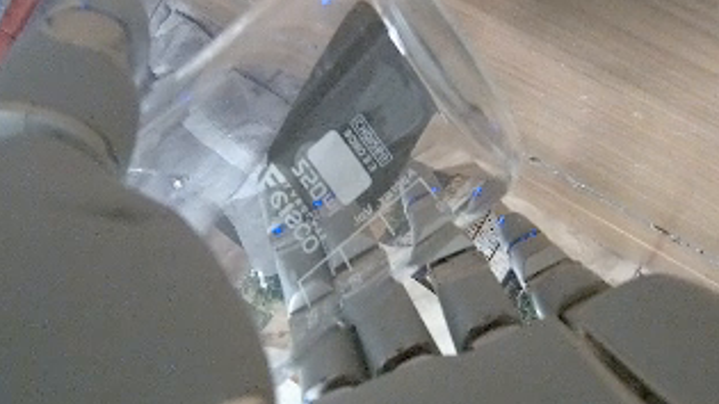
What's the camera depth reading for the spot at (711, 69)?
A: 3.6 inches B: 10.3 inches C: 6.1 inches D: 2.2 inches
=> C
Need the closer of the spot at (489, 33) and the spot at (631, 49) to the camera.
A: the spot at (489, 33) B: the spot at (631, 49)
=> B
How far into the scene is the spot at (715, 117), counting from the camera?
A: 4.4 inches B: 7.1 inches
=> B
Measure the spot at (628, 160) to the spot at (649, 179), straight line. (Unit: inches)
=> 0.9 inches
If I'm looking through this camera, how far away is the spot at (628, 160)?
A: 11.1 inches B: 18.8 inches C: 32.0 inches D: 54.4 inches
=> A
